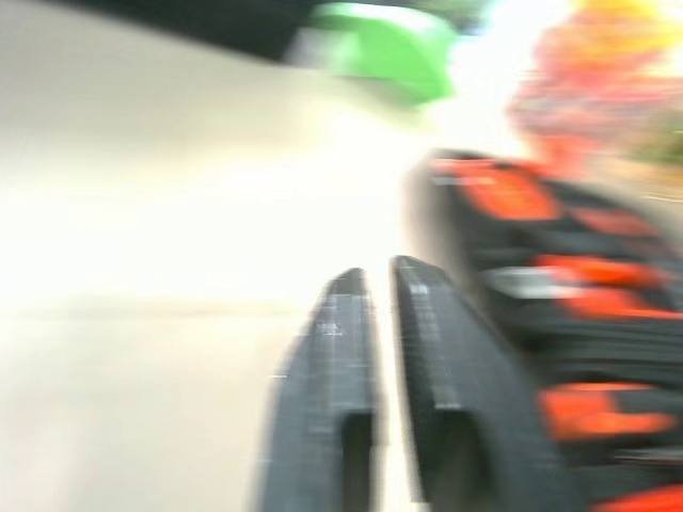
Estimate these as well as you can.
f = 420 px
Operator: Depth check: is the spot at pixel (570, 41) in front of the spot at pixel (575, 380) from the camera's point of view? True or false?
Robot: false
Operator: Does the camera see the spot at pixel (539, 259) from a shorter distance than the spot at pixel (51, 367)? True or false?
Robot: false
Operator: Tell me which of the spot at pixel (428, 308) and the spot at pixel (557, 321) is more distant from the lens.
Robot: the spot at pixel (557, 321)
Operator: Let me know the depth of the spot at pixel (439, 373). (in metres)
Robot: 0.062m
Operator: What distance is there between the spot at pixel (51, 367) and the spot at pixel (439, 373), in metres?
Robot: 0.111m
